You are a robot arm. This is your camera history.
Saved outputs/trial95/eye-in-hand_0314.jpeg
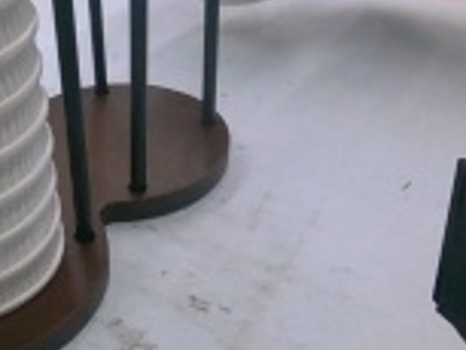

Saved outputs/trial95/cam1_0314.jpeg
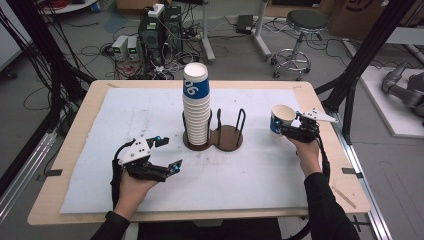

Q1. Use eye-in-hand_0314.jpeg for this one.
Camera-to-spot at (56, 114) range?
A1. Approximately 32.6 centimeters

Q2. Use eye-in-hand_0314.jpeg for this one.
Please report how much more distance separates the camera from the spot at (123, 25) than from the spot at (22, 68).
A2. Approximately 27.3 centimeters

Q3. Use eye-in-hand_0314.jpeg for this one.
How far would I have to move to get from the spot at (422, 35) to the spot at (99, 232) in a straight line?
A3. Approximately 30.3 centimeters

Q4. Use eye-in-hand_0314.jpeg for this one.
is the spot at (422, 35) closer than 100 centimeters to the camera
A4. Yep

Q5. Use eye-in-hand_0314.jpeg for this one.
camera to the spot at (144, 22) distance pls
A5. Approximately 23.5 centimeters

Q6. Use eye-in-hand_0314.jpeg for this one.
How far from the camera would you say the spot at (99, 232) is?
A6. Approximately 25.3 centimeters

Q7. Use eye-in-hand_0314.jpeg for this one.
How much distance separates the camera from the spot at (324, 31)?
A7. Approximately 46.6 centimeters

